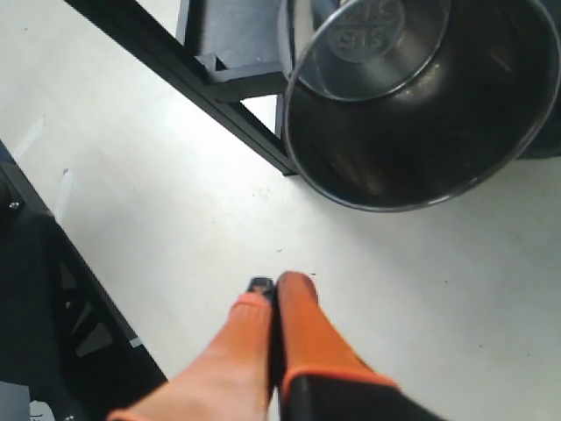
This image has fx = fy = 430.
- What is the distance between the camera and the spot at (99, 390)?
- 453 mm.
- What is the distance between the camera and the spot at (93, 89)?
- 577 mm.
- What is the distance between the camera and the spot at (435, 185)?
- 167 mm.
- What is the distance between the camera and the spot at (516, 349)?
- 313 mm.
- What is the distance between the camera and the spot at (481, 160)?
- 160 mm.
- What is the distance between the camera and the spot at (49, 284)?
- 492 mm.
